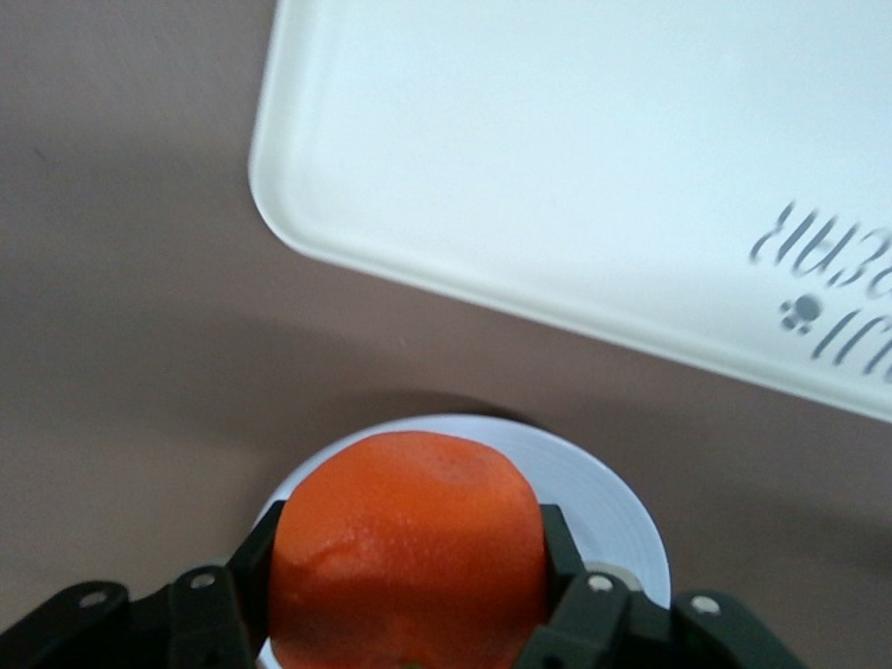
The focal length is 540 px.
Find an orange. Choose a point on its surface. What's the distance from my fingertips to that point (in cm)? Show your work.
Where the fingertips would meet: pixel (416, 544), depth ≈ 16.4 cm
Orange: pixel (410, 547), depth ≈ 11.4 cm
Ahead = object depth - fingertip depth = 11.4 - 16.4 = -5.0 cm
Right of the fingertips ≈ 0.2 cm
Down from the fingertips ≈ -1.9 cm
Total distance = √(ahead² + right² + down²) = √((-5.0)² + 0.2² + (-1.9)²) = 5.4 cm
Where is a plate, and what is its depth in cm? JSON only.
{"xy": [611, 526], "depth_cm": 27.1}
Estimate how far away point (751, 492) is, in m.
0.288
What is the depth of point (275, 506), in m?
0.149
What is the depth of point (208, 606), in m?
0.102
